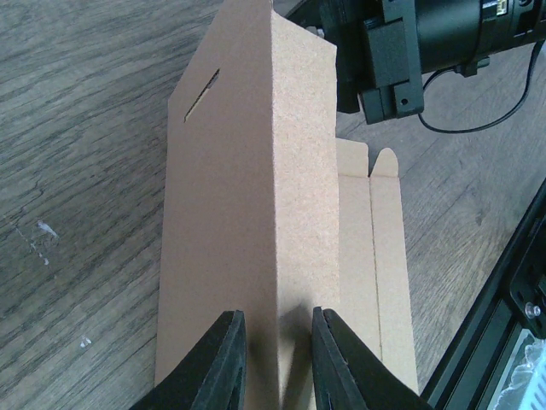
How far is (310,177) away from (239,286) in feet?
0.134

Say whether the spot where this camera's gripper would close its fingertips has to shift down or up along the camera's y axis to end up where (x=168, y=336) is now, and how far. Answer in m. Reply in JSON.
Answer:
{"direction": "down", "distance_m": 0.030}

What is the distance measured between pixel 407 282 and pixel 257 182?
22.1 cm

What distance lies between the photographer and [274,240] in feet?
0.300

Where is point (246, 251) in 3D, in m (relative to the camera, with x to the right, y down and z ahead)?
(-0.009, 0.014, 0.104)

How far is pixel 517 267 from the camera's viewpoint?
0.330 meters

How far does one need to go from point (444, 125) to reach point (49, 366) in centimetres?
37.5

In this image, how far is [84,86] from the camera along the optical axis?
20.0 centimetres

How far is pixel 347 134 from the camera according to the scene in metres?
0.282

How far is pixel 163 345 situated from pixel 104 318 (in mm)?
36

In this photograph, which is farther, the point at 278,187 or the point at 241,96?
the point at 241,96

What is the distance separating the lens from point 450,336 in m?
0.288

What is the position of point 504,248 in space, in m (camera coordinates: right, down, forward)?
(0.239, 0.042, 0.347)

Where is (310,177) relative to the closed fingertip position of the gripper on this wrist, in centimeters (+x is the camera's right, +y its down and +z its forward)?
(1.0, -4.4, 0.7)

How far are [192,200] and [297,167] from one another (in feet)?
0.239

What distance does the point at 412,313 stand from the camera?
27.5 cm

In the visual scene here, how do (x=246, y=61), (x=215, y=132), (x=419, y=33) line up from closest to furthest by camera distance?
1. (x=246, y=61)
2. (x=215, y=132)
3. (x=419, y=33)

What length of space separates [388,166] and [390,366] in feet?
0.530

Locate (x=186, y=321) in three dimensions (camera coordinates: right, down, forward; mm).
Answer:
(-40, 50, 147)

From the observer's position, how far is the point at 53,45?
0.646ft

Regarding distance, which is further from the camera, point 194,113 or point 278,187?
point 194,113

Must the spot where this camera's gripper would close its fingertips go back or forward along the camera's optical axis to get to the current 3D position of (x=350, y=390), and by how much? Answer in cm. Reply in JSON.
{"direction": "back", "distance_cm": 4.1}

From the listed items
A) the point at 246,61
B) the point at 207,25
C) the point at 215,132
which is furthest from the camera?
the point at 207,25

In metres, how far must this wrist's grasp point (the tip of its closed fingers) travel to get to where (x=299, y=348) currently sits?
0.009

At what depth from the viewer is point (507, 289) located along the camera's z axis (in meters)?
0.320

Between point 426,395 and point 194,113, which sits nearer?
point 194,113

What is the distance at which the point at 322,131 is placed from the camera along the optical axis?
10.9 centimetres
